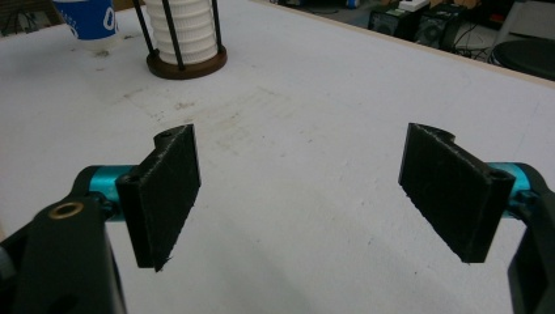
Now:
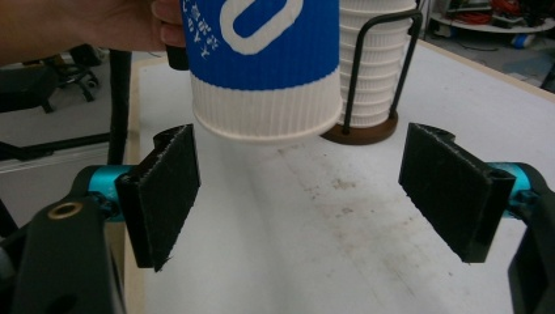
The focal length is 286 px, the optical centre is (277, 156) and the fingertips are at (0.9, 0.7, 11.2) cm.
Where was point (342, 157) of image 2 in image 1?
[182, 89]
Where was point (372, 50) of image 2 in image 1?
out of view
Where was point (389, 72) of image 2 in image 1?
[201, 9]
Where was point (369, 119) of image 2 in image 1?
[200, 55]
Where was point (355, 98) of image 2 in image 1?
[178, 37]
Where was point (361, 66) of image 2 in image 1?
[173, 5]
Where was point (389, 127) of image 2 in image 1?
[219, 59]
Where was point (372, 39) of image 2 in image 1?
out of view
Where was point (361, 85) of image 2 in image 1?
[180, 24]
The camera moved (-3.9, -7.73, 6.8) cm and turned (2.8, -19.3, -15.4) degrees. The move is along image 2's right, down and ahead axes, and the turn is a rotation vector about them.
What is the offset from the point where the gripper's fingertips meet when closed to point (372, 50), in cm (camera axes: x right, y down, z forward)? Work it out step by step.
Same point in image 1: out of view, so can't triangulate
Estimated depth ~ 25.6 cm
Right of the camera = (x - centre x) * depth / focal length = (372 - 277) * 25.6 / 286 = 8.5 cm
Down from the camera = (y - centre y) * depth / focal length = (50 - 156) * 25.6 / 286 = -9.5 cm
From the fingertips = (right, down, depth) - fingertips = (8.5, -9.5, 25.6) - (0.9, 0.7, 11.2) = (7.6, -10.2, 14.4) cm
Between the fingers? no
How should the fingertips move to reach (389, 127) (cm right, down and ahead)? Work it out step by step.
Same point in image 1: (219, 59)
Lens distortion: small
With the camera's turn undone = (219, 59) rotated by (-2.8, 19.3, 15.4) degrees = (341, 75)
Shift in y = 75 - 127 = -52 px
Pixels from centre = 75 - 156 = -81 px
Depth = (focal length * move down - pixels from centre * move ahead) / shift = (286 * (-7.73) - (-81) * 6.8) / (-52) = (-2210.78 - (-550.8)) / (-52) = -1659.98 / (-52) = 31.9 cm
Right of the camera = (x - centre x) * depth / focal length = (389 - 277) * 31.9 / 286 = 12.5 cm
Down from the camera = (y - centre y) * depth / focal length = (127 - 156) * 31.9 / 286 = -3.2 cm
From the fingertips = (right, down, depth) - fingertips = (12.5, -3.2, 31.9) - (0.9, 0.7, 11.2) = (11.6, -3.9, 20.7) cm
Between the fingers? no
